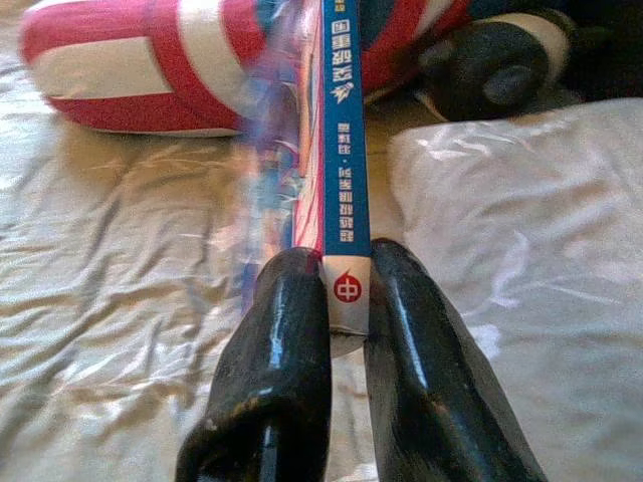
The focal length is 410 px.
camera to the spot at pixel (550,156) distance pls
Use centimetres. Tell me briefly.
Approximately 45.7 centimeters.
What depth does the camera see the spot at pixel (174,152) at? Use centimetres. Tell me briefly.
Depth: 65.4 centimeters.
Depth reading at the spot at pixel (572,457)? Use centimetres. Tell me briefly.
26.5 centimeters.
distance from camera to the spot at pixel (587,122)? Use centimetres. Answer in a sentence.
The camera is 49.3 centimeters from the spot at pixel (587,122).
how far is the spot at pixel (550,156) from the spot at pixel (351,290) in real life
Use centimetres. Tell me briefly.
Roughly 46.8 centimeters.
